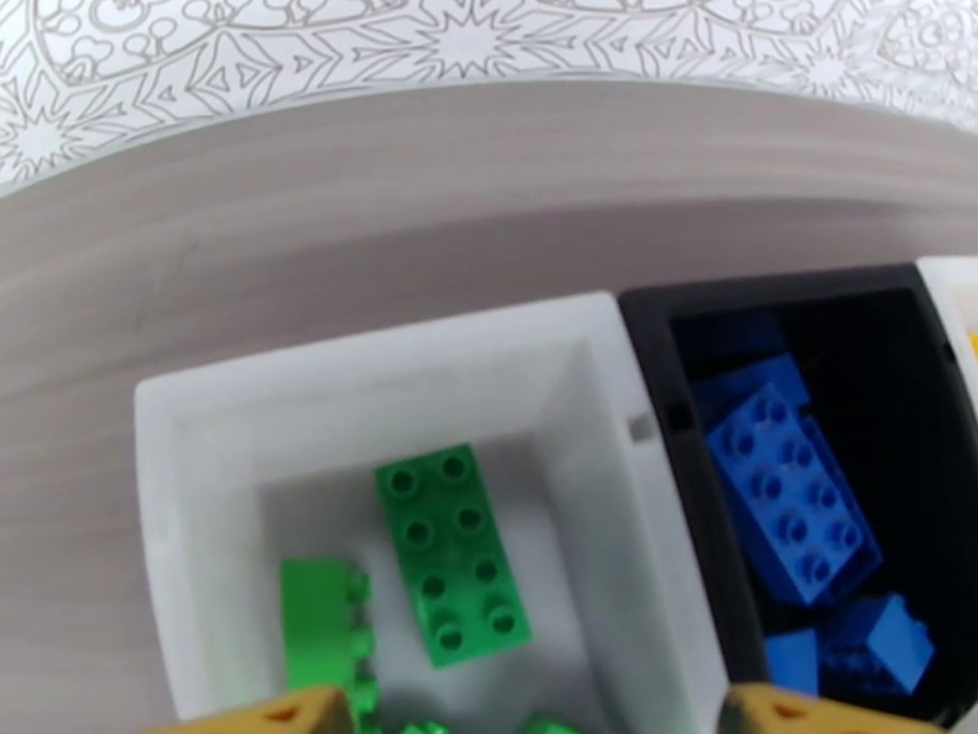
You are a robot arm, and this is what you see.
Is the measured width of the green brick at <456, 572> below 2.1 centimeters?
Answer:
No.
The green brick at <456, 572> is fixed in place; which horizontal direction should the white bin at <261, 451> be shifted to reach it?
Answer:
right
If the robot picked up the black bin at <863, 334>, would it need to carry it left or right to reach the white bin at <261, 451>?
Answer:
left
